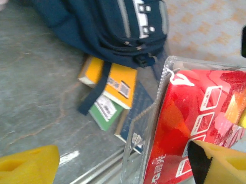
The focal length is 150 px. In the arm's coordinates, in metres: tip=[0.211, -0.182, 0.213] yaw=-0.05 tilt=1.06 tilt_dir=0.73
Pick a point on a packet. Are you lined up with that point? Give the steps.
Packet: at (184, 126)
Where the gripper would land if lowered straight down: (123, 148)
Offset right in the picture: about 0.014 m
Offset up in the picture: about 0.013 m
Picture right, in the arm's axes = (cos(yaw), sin(yaw)) = (cos(-0.05), sin(-0.05)) = (0.999, -0.050)
Picture up, in the arm's axes = (-sin(yaw), cos(yaw)) = (0.050, 0.999)
Move = offset right * picture right + offset up * picture up = 0.014 * (0.999, -0.050) + 0.013 * (0.050, 0.999) = (0.015, 0.012) m
Target = tip + move = (0.211, -0.182) + (0.015, 0.012) = (0.226, -0.170) m
Distance to move = sqrt(0.015^2 + 0.012^2) = 0.019 m
Lined up (within 0.02 m)? 0.019 < 0.02, so yes
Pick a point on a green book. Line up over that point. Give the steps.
Green book: at (106, 113)
Where the gripper would land if lowered straight down: (123, 148)
Offset right in the picture: about 0.169 m (measured in the arm's xy plane; from this camera angle, the point appears left of the landing spot)
Offset up in the picture: about 0.039 m
Picture right, in the arm's axes = (cos(yaw), sin(yaw)) = (cos(-0.05), sin(-0.05)) = (0.999, -0.050)
Picture up, in the arm's axes = (-sin(yaw), cos(yaw)) = (0.050, 0.999)
Move = offset right * picture right + offset up * picture up = 0.169 * (0.999, -0.050) + 0.039 * (0.050, 0.999) = (0.171, 0.031) m
Target = tip + move = (0.211, -0.182) + (0.171, 0.031) = (0.382, -0.151) m
Distance to move = sqrt(0.171^2 + 0.031^2) = 0.174 m
Lined up before moving (within 0.02 m)? 0.174 >= 0.02, so no
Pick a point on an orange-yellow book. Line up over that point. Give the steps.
Orange-yellow book: at (115, 82)
Where the gripper would land if lowered straight down: (123, 148)
Offset right in the picture: about 0.177 m (measured in the arm's xy plane; from this camera angle, the point appears left of the landing spot)
Offset up in the picture: about 0.110 m
Picture right, in the arm's axes = (cos(yaw), sin(yaw)) = (cos(-0.05), sin(-0.05)) = (0.999, -0.050)
Picture up, in the arm's axes = (-sin(yaw), cos(yaw)) = (0.050, 0.999)
Move = offset right * picture right + offset up * picture up = 0.177 * (0.999, -0.050) + 0.110 * (0.050, 0.999) = (0.182, 0.101) m
Target = tip + move = (0.211, -0.182) + (0.182, 0.101) = (0.393, -0.081) m
Distance to move = sqrt(0.182^2 + 0.101^2) = 0.208 m
Lined up before moving (within 0.02 m)? 0.208 >= 0.02, so no
